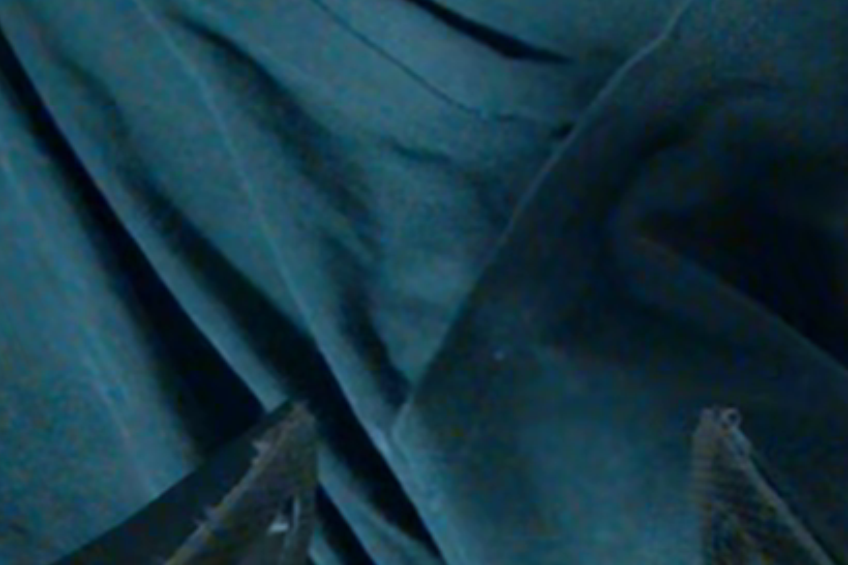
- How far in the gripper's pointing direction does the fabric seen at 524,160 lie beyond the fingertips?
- 7.0 cm.
